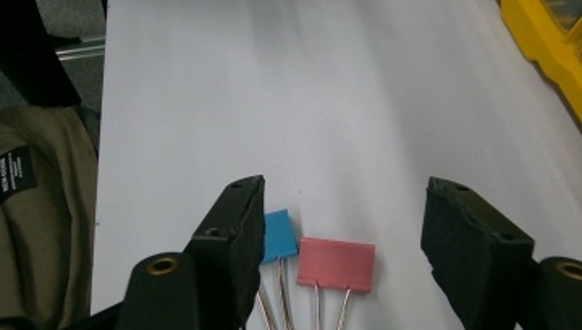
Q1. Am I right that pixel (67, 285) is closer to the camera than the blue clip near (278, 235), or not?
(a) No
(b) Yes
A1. (a)

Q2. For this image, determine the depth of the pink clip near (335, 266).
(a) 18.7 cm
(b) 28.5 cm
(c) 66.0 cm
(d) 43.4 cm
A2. (a)

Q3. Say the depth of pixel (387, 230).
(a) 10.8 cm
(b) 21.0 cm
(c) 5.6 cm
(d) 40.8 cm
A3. (b)

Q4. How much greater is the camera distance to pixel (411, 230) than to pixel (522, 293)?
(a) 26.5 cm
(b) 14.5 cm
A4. (b)

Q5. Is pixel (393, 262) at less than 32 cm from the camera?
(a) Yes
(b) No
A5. (a)

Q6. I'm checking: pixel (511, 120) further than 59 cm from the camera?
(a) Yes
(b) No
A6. (b)

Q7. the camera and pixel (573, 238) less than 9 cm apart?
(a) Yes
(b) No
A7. (b)

